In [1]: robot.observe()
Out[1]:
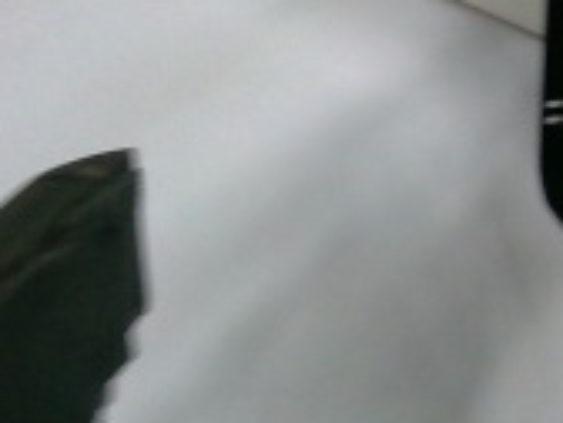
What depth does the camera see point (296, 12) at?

approx. 34.4 cm

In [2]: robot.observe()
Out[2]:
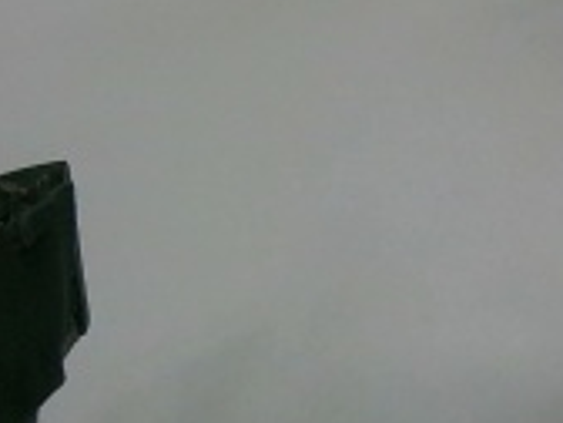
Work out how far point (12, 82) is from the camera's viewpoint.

approx. 27.4 cm

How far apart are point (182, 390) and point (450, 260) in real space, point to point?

approx. 7.6 cm

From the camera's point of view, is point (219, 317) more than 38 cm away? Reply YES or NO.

NO

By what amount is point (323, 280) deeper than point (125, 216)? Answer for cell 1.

approx. 15.5 cm

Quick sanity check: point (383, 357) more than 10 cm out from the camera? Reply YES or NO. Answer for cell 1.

YES

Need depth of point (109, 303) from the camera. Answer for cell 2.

approx. 19.7 cm

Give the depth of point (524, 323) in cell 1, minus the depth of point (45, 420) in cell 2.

4.7 cm

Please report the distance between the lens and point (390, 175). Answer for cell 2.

approx. 21.9 cm

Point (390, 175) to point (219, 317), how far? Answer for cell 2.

approx. 6.8 cm

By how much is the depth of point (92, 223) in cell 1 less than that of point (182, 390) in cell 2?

9.5 cm

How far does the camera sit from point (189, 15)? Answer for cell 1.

approx. 35.0 cm

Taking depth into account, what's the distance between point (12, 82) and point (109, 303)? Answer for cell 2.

approx. 11.7 cm

